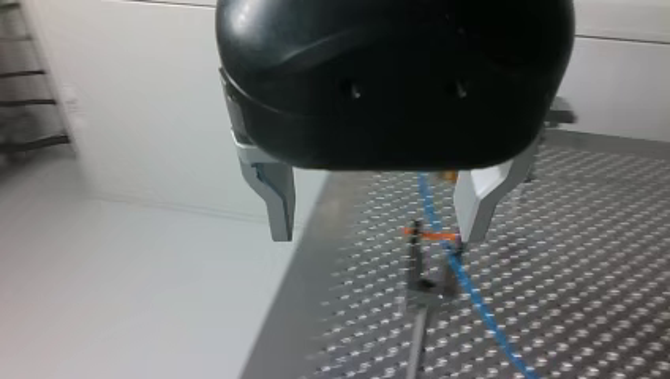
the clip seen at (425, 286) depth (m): 0.29
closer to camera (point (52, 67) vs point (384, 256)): point (384, 256)
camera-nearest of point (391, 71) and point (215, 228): point (391, 71)
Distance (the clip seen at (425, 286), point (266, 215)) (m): 1.34
